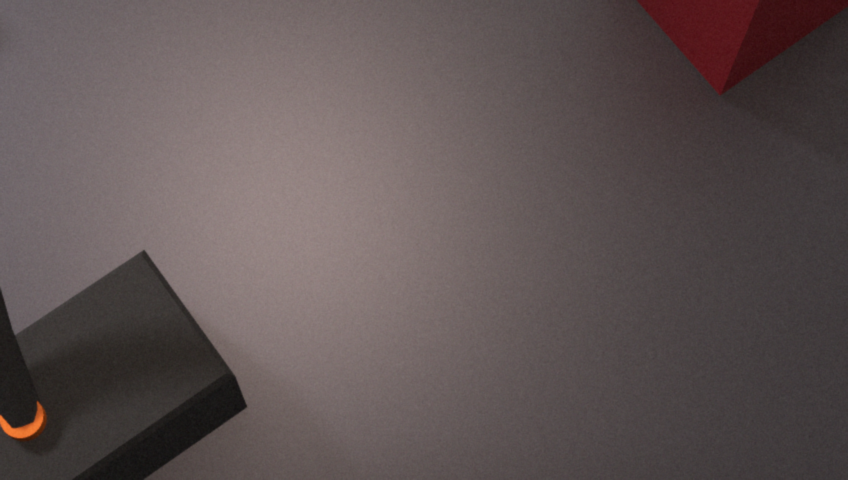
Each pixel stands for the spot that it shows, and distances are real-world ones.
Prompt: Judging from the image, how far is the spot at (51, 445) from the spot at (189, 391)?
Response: 4.8 centimetres

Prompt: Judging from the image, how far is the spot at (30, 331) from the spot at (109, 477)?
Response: 5.6 centimetres

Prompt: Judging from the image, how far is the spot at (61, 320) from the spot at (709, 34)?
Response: 25.5 centimetres

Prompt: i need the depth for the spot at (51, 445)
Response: 53.6 centimetres

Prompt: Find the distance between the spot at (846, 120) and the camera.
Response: 62.8 centimetres

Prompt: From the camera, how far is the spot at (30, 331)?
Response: 54.9 centimetres

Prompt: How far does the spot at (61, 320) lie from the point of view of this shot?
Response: 55.1 centimetres

